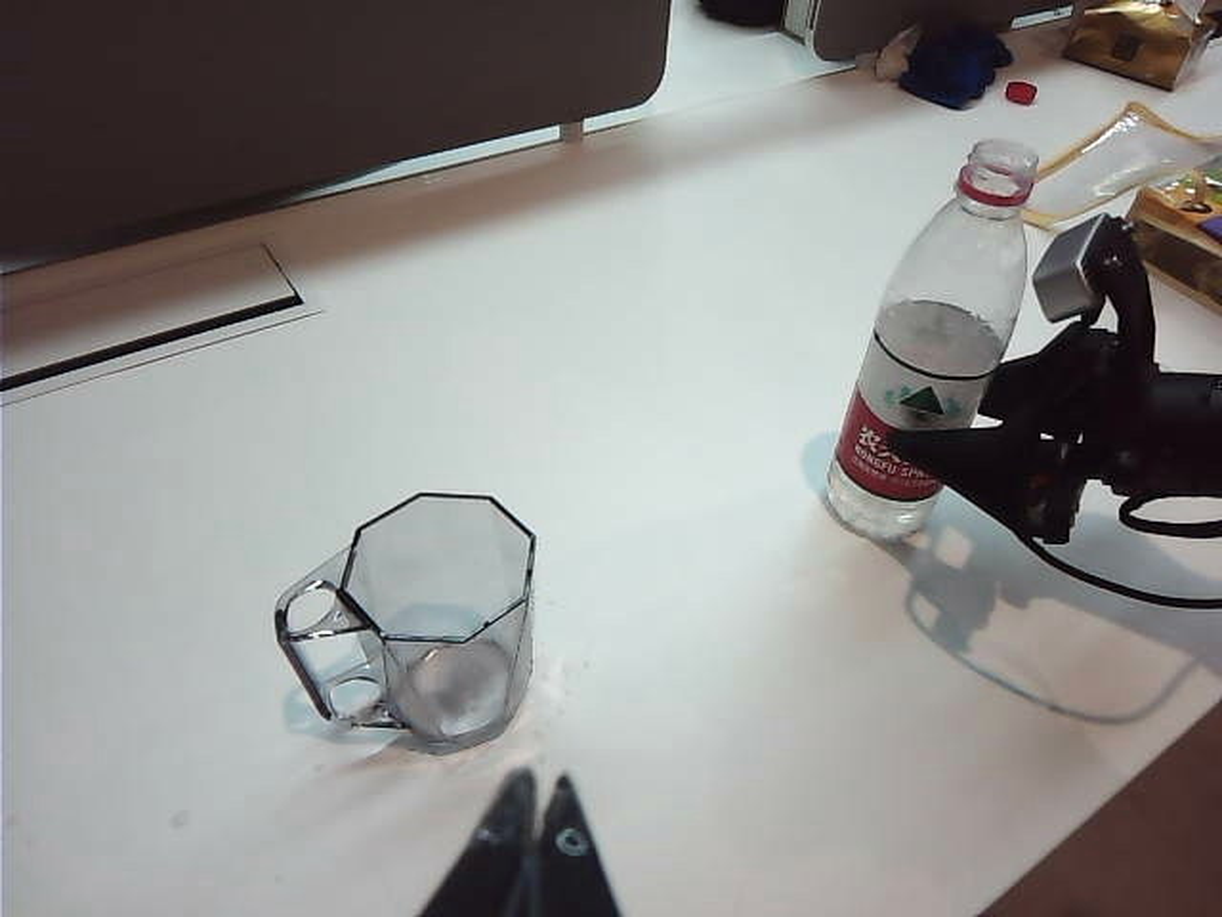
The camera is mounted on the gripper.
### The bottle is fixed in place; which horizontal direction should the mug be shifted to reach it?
right

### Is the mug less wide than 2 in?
no

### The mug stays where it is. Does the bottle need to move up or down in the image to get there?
down

